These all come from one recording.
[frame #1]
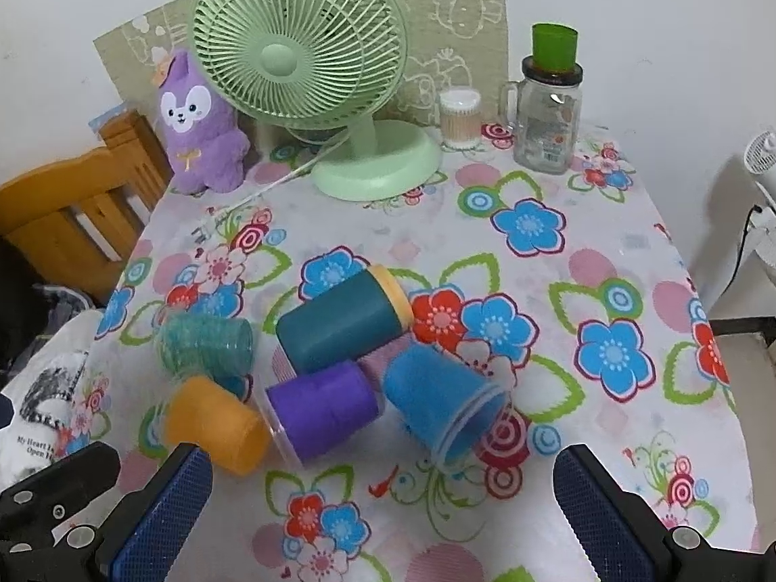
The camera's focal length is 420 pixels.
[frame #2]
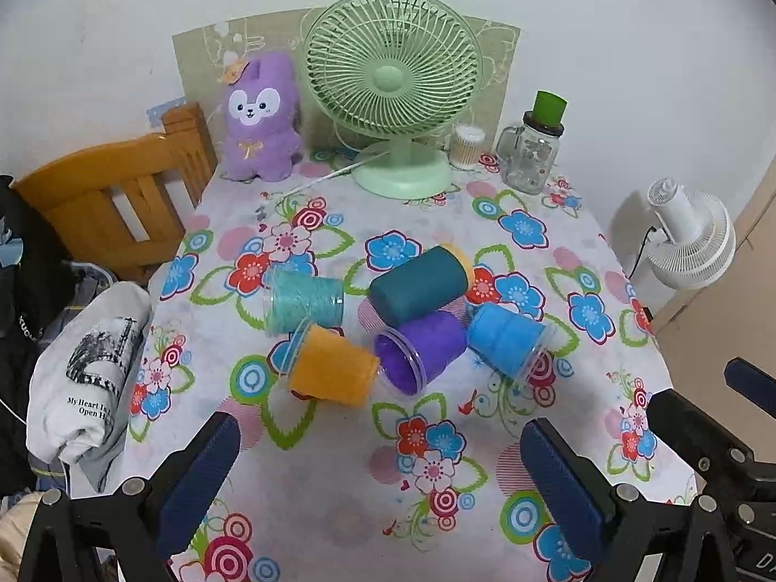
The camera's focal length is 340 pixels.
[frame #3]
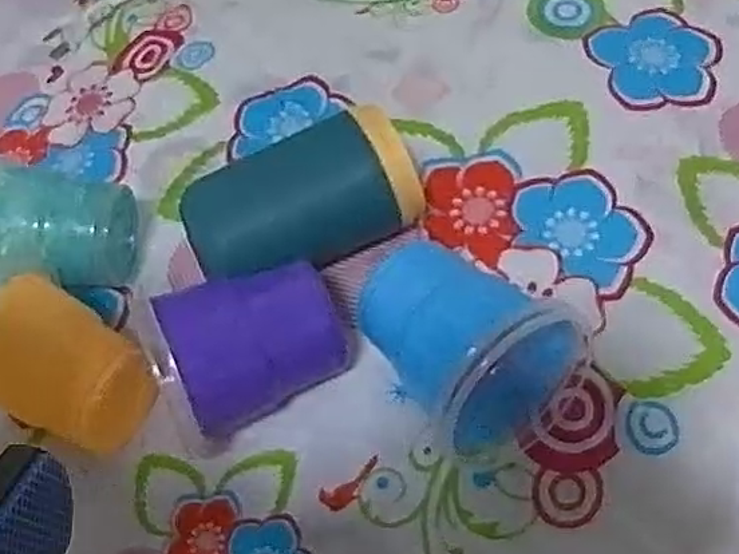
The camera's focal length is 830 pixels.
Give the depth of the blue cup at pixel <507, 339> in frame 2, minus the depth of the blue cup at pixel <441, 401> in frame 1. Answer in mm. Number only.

43

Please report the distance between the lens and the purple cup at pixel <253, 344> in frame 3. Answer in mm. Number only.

329

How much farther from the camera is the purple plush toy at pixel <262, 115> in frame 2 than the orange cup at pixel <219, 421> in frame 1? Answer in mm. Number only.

148

